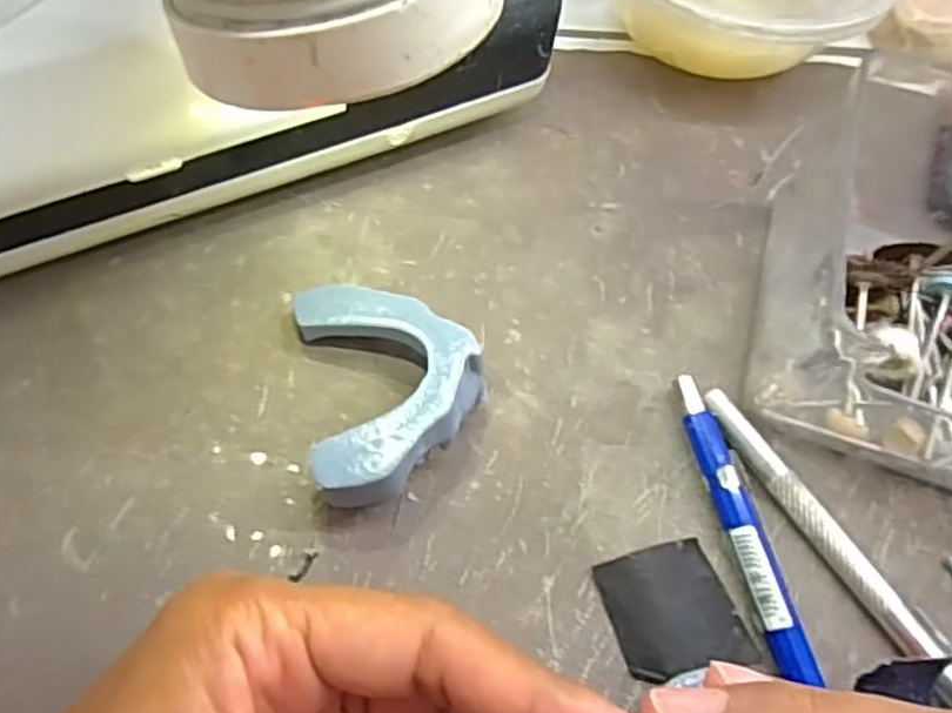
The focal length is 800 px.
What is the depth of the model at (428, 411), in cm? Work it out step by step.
Edge pixels: (360, 286), (360, 508)
Real span ≈ 6.1 cm
Span in the image = 508 - 286 = 222 px
Distance = focal length * real span / span in the image = 800 * 6.1 / 222 = 22.0 cm
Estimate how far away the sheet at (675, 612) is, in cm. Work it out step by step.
Edge pixels: (649, 547), (697, 670)
Real span ≈ 3.4 cm
Span in the image = sqrt((697 - 649)^2 + (670 - 547)^2) = 132 px
Distance = focal length * real span / span in the image = 800 * 3.4 / 132 = 20.6 cm
